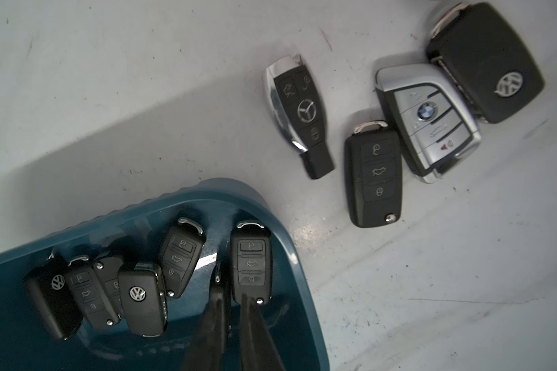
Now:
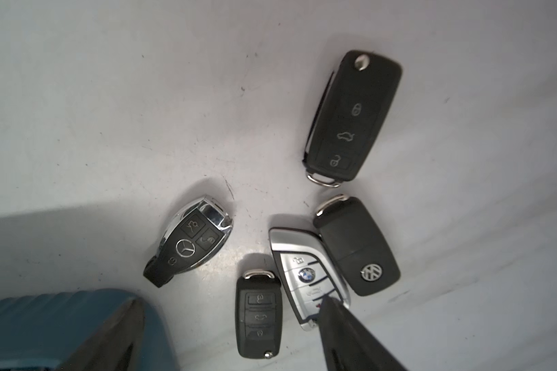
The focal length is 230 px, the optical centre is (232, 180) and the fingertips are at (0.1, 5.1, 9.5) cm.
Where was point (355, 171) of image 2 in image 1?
out of view
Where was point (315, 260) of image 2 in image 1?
[436, 89]
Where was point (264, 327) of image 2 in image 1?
[384, 183]
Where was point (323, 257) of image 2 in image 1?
[445, 85]
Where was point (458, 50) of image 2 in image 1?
out of view
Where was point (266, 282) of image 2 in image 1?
[380, 130]
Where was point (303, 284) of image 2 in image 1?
[423, 124]
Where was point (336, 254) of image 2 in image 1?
[460, 75]
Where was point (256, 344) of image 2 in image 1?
[376, 207]
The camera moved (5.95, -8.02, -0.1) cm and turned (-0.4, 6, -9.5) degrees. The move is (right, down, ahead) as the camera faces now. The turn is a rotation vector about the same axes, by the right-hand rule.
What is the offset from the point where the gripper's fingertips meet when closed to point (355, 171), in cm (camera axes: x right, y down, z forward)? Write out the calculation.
In image 1: out of view, so can't triangulate
Depth by eye ≈ 13.1 cm
Right of the camera = (x - centre x) * depth / focal length = (355 - 232) * 13.1 / 230 = 7.0 cm
Down from the camera = (y - centre y) * depth / focal length = (171 - 180) * 13.1 / 230 = -0.5 cm
From the fingertips = (right, down, depth) - fingertips = (7.0, -0.5, 13.1) - (0.1, 5.1, 9.5) = (6.9, -5.6, 3.6) cm
Would the fingertips close on that exact spot? no
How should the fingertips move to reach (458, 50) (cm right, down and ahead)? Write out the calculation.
In image 1: out of view, so can't triangulate
Depth by eye ≈ 12.7 cm
Right of the camera ≈ 12.5 cm
Down from the camera ≈ -6.7 cm
From the fingertips = (right, down, depth) - fingertips = (12.5, -6.7, 12.7) - (0.1, 5.1, 9.5) = (12.4, -11.8, 3.2) cm
Would the fingertips close on that exact spot? no
